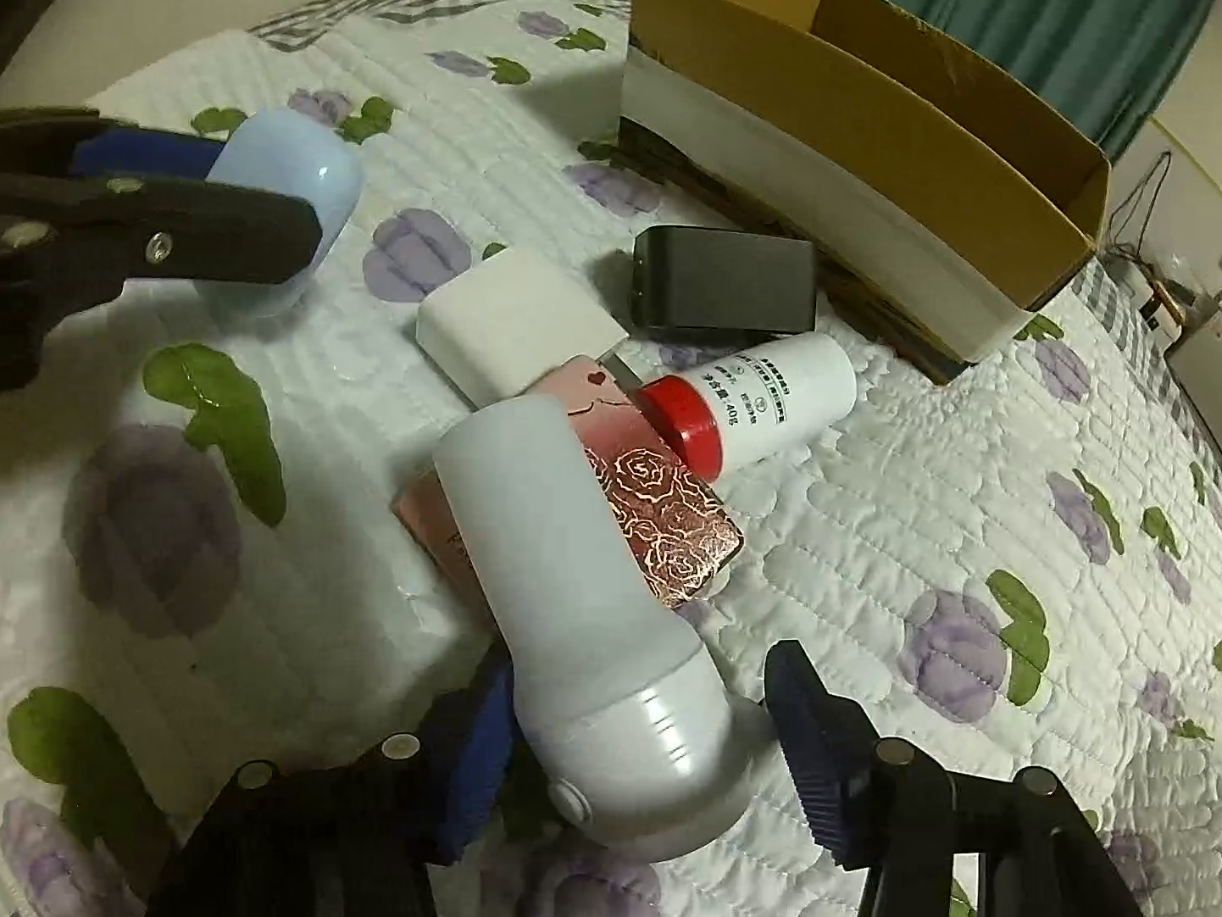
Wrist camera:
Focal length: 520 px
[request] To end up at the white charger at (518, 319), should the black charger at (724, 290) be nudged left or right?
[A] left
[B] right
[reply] [A] left
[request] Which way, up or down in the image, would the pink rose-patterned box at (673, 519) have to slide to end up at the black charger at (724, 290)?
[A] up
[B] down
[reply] [A] up
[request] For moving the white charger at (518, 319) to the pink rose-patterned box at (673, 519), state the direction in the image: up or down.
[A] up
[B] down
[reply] [B] down
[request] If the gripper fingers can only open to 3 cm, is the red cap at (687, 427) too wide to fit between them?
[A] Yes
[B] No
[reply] [B] No
